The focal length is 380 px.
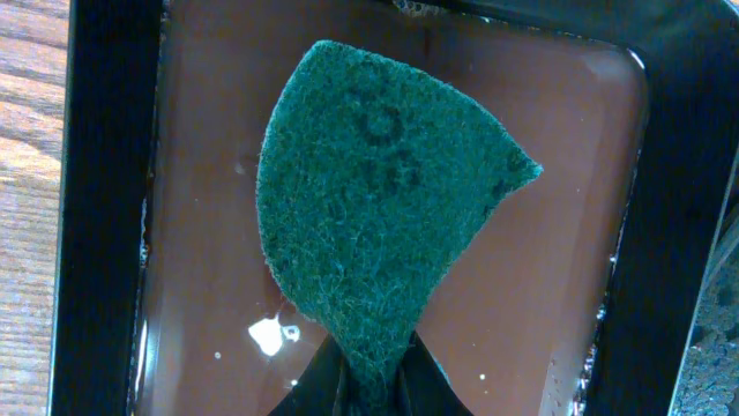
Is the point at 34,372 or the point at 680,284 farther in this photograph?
the point at 34,372

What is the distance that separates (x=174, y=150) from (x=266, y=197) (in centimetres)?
7.2

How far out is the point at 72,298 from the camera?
10.2cm

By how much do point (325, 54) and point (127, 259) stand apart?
98 mm

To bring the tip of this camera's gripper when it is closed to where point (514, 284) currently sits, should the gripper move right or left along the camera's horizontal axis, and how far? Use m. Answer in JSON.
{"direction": "right", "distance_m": 0.056}

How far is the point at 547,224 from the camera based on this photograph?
0.143 metres

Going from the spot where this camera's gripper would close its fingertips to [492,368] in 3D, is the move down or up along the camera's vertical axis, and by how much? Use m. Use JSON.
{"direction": "down", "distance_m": 0.030}

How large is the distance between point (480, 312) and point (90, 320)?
0.430 ft

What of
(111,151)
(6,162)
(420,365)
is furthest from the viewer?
(6,162)

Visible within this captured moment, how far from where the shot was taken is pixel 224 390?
0.141m

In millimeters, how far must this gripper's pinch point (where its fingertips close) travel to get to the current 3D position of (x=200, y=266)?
74

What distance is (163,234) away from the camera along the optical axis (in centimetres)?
13.1

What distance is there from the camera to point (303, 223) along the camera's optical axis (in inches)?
2.91

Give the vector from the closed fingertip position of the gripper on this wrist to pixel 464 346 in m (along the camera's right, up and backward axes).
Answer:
(0.037, -0.020, -0.052)

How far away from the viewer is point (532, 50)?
5.25 inches

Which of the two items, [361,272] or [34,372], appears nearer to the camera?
[361,272]

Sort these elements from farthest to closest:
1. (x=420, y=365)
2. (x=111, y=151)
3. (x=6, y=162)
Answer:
(x=6, y=162) → (x=111, y=151) → (x=420, y=365)

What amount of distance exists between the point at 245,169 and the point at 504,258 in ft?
0.333

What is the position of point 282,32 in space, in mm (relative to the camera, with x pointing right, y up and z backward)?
(-31, 59, -126)

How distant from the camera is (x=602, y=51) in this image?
0.134 meters

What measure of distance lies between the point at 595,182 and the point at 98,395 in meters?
0.187

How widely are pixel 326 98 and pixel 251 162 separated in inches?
2.61

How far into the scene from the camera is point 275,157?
0.076m

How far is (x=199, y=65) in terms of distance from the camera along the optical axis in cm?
12.5

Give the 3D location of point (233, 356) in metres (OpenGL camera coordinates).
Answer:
(-0.052, -0.056, -0.140)

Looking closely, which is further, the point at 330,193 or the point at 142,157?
the point at 142,157

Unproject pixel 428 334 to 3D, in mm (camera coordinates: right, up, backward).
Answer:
(22, -49, -146)
